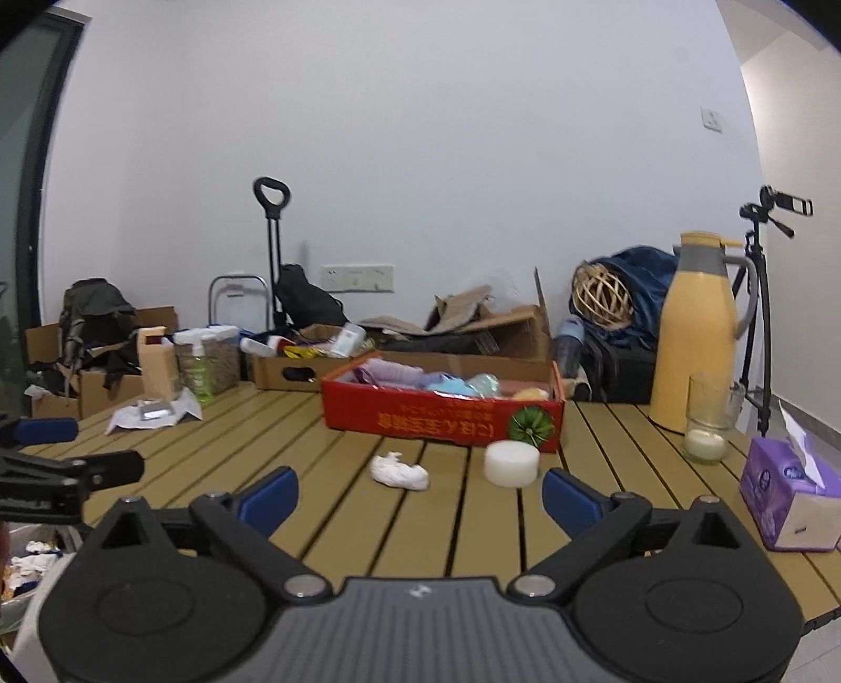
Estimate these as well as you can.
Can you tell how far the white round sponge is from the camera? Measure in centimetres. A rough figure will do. 39 centimetres
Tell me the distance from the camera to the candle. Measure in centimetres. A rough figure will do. 40 centimetres
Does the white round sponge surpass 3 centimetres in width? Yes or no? yes
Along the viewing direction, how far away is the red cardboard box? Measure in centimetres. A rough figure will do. 49 centimetres
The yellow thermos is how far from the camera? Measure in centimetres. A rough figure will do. 46 centimetres
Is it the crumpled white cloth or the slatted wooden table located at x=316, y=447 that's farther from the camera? the slatted wooden table
